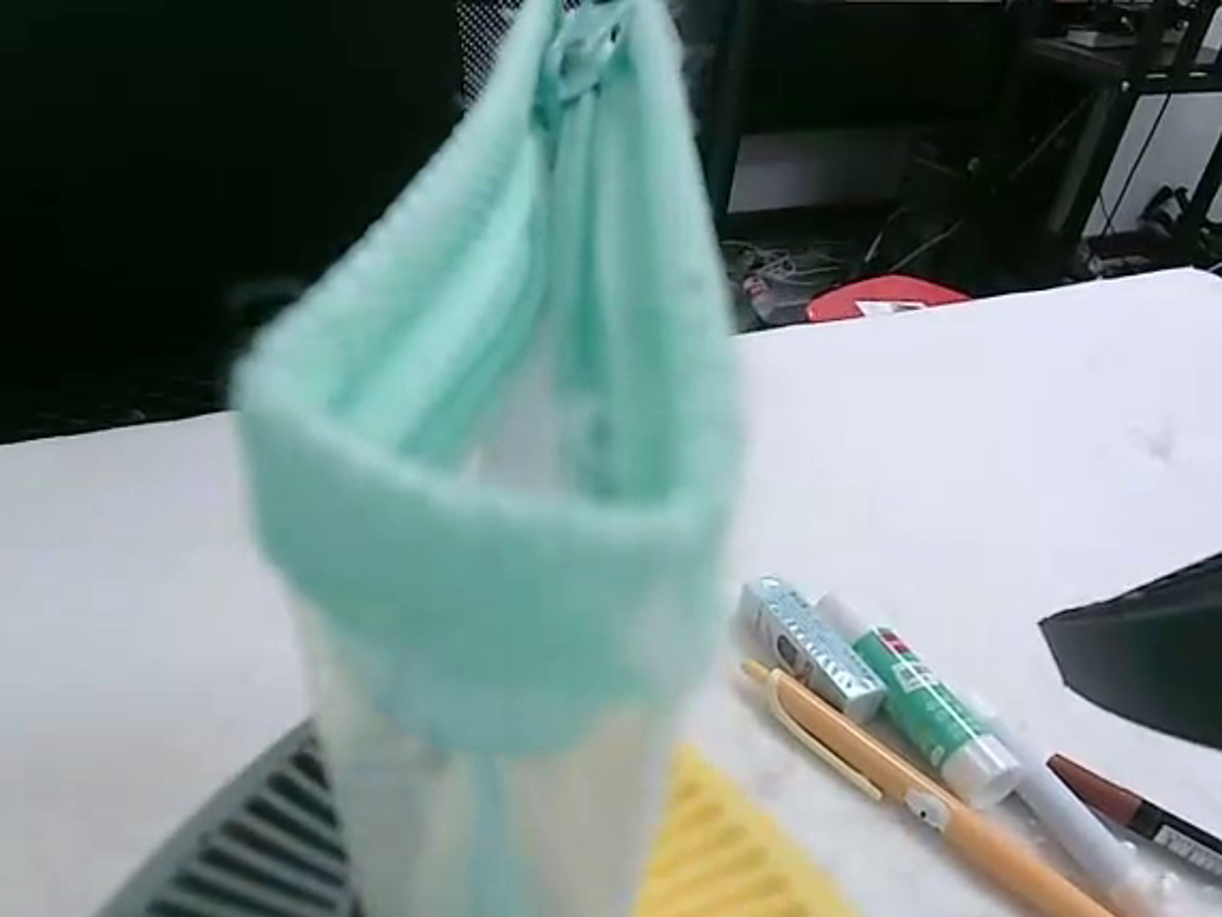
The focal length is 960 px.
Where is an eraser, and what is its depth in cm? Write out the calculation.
Position in the image: (810, 648)
Edges: (747, 585), (869, 720)
Apparent size = sqrt((869 - 747)^2 + (720 - 585)^2) = 182 px
Physical size ≈ 6.2 cm
Distance from the camera = focal length * physical size / apparent size = 960 * 6.2 / 182 = 32.7 cm
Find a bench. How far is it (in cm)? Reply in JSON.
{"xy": [71, 644], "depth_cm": 32.5}
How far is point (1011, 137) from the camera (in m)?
2.348
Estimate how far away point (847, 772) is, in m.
0.298
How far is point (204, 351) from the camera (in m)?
0.585
